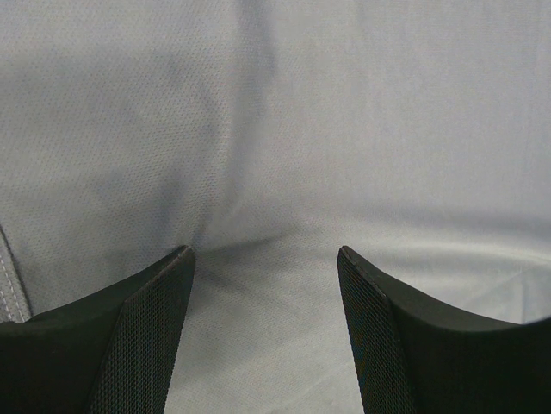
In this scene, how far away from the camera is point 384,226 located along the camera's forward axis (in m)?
0.196

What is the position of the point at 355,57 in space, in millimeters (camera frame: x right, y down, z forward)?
(38, -75, 164)

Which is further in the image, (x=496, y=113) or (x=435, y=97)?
(x=496, y=113)

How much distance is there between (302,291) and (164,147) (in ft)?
0.335

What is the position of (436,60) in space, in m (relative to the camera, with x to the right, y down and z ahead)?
(0.088, -0.083, 0.185)

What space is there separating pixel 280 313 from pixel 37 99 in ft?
0.467

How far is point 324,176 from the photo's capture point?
172 millimetres

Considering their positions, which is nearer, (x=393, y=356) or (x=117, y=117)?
(x=393, y=356)

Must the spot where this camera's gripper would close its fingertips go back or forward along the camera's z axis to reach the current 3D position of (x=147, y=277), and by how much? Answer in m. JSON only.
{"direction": "back", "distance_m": 0.044}

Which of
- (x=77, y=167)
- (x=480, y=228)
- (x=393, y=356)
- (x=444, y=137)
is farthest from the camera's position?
(x=480, y=228)

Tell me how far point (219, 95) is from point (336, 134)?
62 mm

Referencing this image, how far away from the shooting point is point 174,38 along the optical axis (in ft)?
0.428

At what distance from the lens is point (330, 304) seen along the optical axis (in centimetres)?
19.4

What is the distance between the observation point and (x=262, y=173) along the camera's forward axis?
0.158m

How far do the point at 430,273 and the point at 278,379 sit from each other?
119 mm

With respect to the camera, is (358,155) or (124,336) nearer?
(124,336)

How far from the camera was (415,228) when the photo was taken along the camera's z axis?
8.16 inches

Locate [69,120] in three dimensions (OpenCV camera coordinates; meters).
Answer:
(-0.077, -0.033, 0.123)

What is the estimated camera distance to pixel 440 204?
0.212m

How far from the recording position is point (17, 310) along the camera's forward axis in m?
0.128

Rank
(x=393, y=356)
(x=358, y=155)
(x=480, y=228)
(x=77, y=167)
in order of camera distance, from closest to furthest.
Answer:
1. (x=393, y=356)
2. (x=77, y=167)
3. (x=358, y=155)
4. (x=480, y=228)

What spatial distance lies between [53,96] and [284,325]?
0.485ft

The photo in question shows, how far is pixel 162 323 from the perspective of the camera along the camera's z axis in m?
0.110

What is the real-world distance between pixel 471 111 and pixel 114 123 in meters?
0.198

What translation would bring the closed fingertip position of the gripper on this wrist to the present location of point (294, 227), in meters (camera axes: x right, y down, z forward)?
(0.015, -0.011, 0.023)

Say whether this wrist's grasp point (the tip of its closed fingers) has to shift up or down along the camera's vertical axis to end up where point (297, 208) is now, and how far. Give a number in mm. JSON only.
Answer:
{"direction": "up", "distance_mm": 20}

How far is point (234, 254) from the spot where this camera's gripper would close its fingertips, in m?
0.019
